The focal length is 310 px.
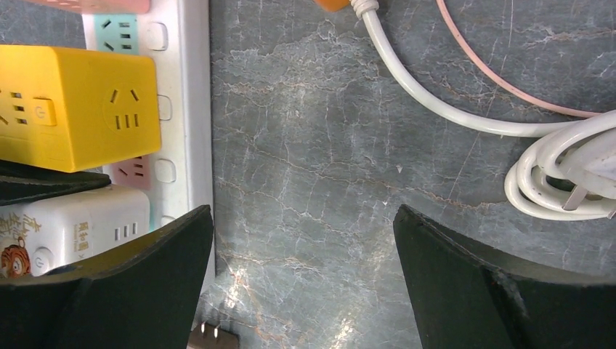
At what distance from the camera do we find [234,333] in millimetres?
273

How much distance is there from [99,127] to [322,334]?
0.21 metres

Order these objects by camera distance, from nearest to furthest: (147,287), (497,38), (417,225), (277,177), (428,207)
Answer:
(147,287), (417,225), (497,38), (428,207), (277,177)

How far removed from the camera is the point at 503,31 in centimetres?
15.7

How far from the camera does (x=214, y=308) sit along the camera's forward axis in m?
0.27

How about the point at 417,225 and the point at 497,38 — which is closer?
the point at 417,225

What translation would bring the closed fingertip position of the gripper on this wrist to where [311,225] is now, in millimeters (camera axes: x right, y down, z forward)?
(5, 18, 71)

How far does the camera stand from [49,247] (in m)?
0.16

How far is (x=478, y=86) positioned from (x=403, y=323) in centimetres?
16.1

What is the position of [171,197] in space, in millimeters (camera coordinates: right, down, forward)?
(-93, 15, 216)

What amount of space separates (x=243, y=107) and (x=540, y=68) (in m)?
0.17

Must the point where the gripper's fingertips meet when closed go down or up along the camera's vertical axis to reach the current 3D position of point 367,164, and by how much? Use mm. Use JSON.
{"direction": "up", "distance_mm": 24}

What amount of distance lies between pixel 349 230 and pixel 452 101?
0.10 meters

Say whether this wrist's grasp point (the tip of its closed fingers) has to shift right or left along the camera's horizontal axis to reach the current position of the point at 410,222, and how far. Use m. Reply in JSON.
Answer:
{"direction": "right", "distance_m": 0.043}

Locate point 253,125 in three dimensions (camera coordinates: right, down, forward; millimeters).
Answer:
(-36, -34, 215)

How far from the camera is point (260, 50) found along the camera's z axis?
0.20 m

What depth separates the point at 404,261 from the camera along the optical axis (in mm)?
134

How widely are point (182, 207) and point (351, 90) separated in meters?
0.14

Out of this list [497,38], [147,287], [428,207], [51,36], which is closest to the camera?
[147,287]

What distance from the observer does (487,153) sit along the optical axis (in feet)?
0.57

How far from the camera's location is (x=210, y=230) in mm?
144

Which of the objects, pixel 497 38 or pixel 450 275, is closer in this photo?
pixel 450 275

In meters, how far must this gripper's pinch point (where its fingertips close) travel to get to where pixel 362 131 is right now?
0.07

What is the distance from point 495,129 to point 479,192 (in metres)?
0.04

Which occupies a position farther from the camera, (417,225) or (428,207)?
(428,207)

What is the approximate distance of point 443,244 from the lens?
0.316 ft

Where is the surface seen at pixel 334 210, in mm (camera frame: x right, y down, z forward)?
(19, 24, 212)
